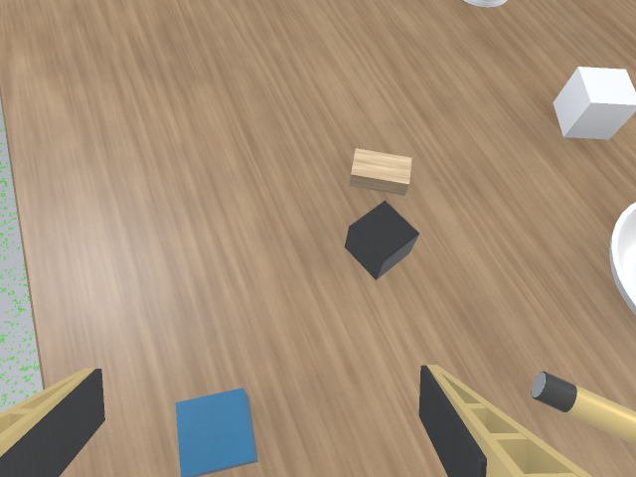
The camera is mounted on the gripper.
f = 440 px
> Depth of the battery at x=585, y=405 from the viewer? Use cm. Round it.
21 cm
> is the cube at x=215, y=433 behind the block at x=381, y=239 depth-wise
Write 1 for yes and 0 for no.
0
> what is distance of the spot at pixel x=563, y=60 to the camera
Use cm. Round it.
34 cm
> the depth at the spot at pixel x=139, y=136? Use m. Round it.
0.28 m
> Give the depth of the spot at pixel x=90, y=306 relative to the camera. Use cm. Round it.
23 cm
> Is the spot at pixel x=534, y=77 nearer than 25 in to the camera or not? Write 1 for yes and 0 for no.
1
